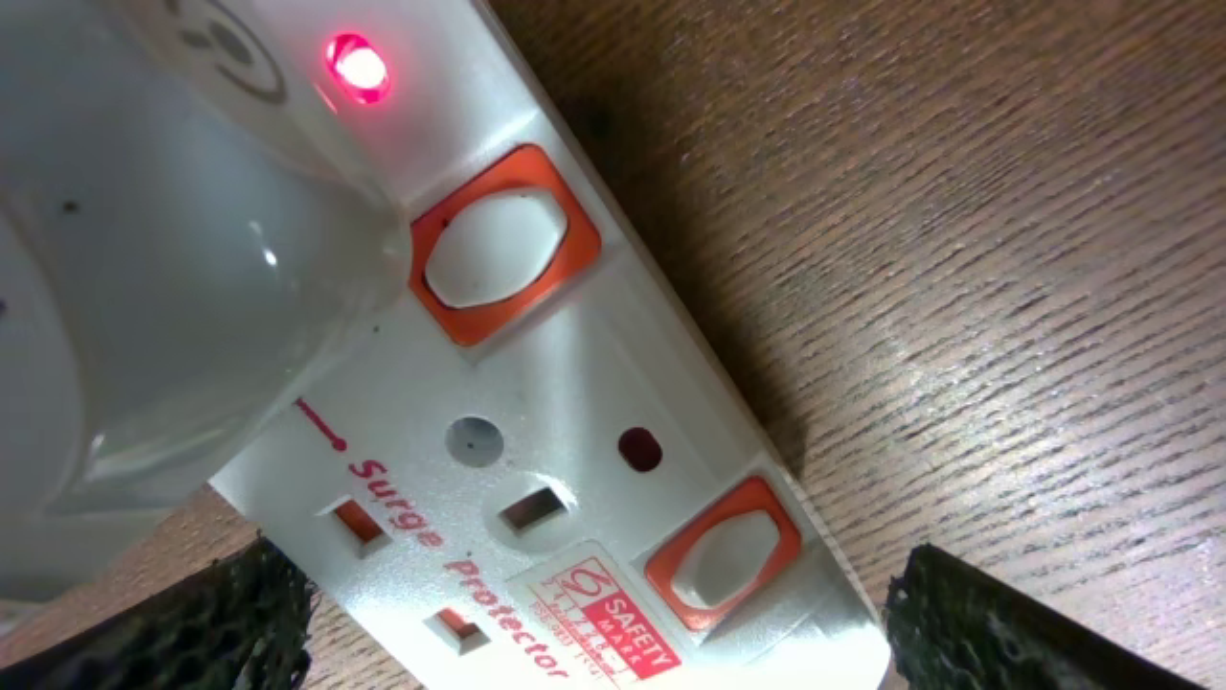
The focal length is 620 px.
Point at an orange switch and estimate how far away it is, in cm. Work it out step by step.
Pixel: (504, 238)
Edge pixels: (419, 300), (571, 194)
Size in the image = sqrt((571 - 419)^2 + (300 - 194)^2) = 185 px
Physical size: about 2.2 cm
Distance = focal length * physical size / size in the image = 620 * 2.2 / 185 = 7.4 cm
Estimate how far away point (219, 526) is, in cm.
11.7
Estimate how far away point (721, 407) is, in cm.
8.5
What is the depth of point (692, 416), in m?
0.08
